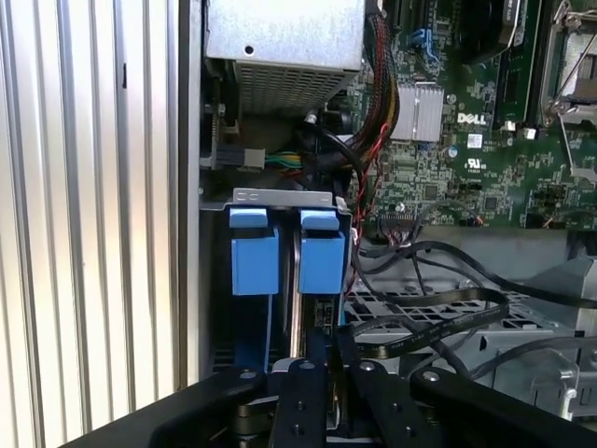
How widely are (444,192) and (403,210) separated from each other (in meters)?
0.041

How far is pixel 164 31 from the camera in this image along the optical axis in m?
0.284

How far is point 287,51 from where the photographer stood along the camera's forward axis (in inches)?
5.73

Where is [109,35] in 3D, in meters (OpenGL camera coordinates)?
(-0.143, 0.147, -0.278)

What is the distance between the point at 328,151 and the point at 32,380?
0.302 metres

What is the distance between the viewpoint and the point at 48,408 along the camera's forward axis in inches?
12.03

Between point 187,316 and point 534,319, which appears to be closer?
point 187,316

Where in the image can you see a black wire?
(410, 329)

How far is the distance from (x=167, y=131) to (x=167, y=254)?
100mm

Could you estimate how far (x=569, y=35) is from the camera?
31.3cm

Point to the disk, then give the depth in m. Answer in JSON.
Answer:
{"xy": [297, 281], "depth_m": 0.175}

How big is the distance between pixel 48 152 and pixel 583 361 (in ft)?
1.420

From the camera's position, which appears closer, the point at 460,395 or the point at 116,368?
the point at 460,395

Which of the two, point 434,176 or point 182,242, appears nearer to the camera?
point 182,242

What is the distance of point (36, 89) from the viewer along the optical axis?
0.898 ft

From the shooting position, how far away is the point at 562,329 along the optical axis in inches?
10.47

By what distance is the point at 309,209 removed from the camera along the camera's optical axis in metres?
0.167

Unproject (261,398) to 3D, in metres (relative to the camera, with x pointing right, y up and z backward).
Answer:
(-0.010, -0.046, -0.101)

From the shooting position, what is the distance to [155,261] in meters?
0.305
